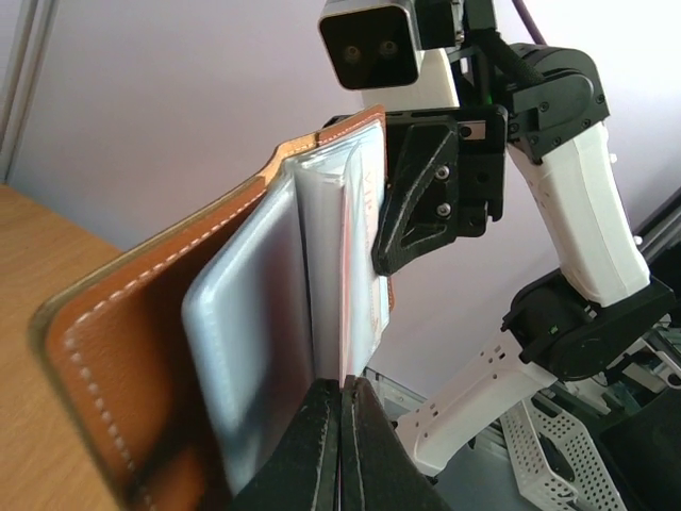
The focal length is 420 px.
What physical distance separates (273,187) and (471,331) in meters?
0.773

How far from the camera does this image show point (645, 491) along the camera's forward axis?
5.501ft

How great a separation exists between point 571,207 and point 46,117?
0.785 m

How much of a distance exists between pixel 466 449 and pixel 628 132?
62.9 cm

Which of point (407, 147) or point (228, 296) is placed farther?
point (407, 147)

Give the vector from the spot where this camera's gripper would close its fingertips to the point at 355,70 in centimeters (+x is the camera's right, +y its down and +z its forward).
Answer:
(0.9, -12.2, 10.6)

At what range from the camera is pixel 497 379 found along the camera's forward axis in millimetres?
431

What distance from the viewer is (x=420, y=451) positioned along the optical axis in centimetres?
47.6

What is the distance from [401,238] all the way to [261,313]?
112 mm

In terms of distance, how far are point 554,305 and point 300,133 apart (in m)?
0.450

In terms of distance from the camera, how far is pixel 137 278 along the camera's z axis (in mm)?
67

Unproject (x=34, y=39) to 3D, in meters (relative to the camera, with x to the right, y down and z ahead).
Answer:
(-0.459, -0.322, 0.626)

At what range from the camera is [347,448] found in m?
0.068

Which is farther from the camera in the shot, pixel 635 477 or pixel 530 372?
pixel 635 477

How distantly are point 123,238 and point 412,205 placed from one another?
0.721 metres

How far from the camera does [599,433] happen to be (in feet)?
6.317

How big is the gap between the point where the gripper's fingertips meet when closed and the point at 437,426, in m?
0.422

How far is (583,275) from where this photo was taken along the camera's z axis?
0.363 metres

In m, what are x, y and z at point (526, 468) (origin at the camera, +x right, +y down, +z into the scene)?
(0.363, 0.416, 0.793)

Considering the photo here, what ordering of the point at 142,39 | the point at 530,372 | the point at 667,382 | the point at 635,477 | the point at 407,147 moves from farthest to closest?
the point at 635,477
the point at 667,382
the point at 142,39
the point at 530,372
the point at 407,147

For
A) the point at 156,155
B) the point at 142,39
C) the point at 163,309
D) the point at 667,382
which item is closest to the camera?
the point at 163,309

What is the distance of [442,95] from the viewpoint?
0.219m

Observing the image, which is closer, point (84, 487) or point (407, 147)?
point (407, 147)

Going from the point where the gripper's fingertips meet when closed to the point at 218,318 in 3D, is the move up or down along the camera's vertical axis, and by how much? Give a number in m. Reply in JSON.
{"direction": "up", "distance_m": 0.022}

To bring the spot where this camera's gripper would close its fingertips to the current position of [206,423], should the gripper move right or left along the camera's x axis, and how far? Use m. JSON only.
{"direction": "left", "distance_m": 0.028}

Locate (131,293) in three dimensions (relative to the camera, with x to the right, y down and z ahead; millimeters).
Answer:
(-33, 6, 66)

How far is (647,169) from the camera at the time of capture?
65.4 cm
